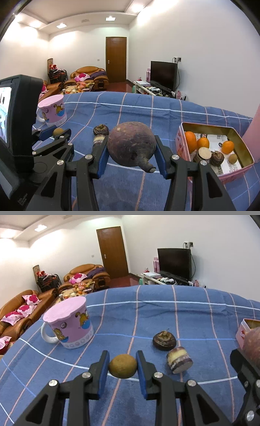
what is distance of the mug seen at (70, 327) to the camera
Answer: Approx. 7.3 inches.
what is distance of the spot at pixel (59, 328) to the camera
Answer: Approx. 7.0 inches.
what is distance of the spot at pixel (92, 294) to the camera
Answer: Approx. 12.9 inches.
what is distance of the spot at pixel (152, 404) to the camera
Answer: Approx. 4.4 inches.
